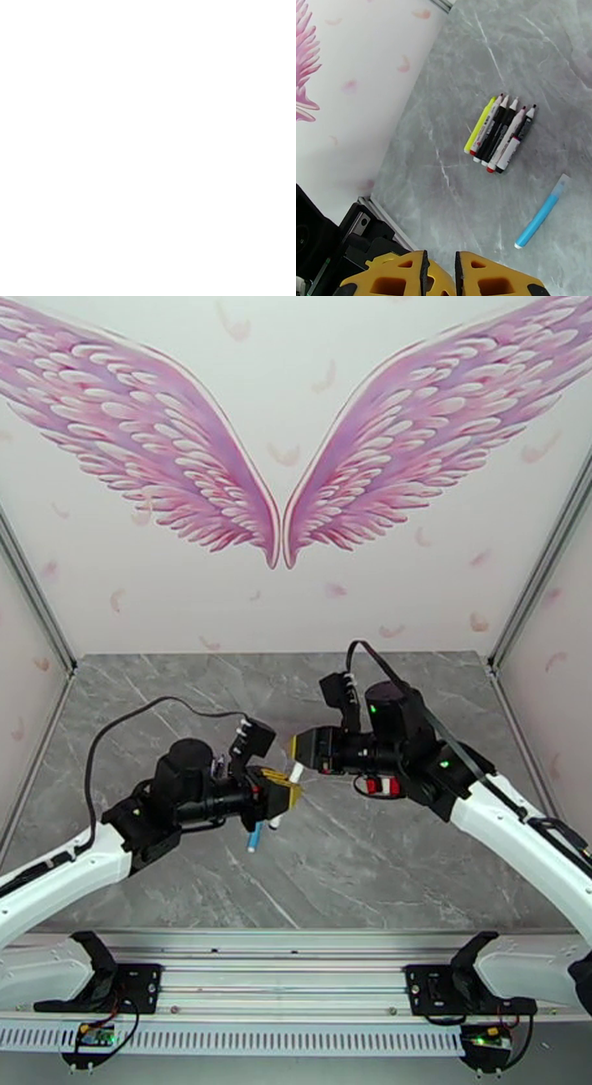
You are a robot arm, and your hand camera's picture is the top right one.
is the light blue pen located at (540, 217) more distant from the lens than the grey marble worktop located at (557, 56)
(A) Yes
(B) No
B
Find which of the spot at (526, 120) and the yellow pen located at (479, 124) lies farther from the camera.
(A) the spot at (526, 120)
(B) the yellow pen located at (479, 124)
B
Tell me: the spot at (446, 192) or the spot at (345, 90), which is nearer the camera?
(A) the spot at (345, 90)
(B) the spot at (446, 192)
B
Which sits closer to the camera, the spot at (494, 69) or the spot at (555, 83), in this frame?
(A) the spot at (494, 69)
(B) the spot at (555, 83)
B
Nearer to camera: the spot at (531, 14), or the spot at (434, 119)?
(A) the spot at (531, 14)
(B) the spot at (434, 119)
A
